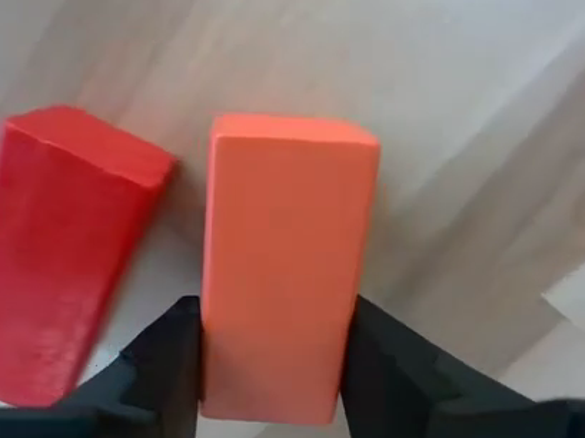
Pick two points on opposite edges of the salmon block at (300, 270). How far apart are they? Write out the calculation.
Physical size ≈ 2.8 cm
Edges: (205, 264), (359, 274)
Size in the image = √((359 - 205)² + (274 - 264)²) = 154 px
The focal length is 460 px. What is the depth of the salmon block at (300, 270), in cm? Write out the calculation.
Depth = focal length · physical size / size in the image = 460 · 2.8 / 154 = 8.4 cm
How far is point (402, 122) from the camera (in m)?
0.097
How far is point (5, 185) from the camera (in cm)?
7.9
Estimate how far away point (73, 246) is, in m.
0.082
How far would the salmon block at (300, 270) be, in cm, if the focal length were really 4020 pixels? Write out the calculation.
Depth = focal length · physical size / size in the image = 4020 · 2.8 / 154 = 73.1 cm
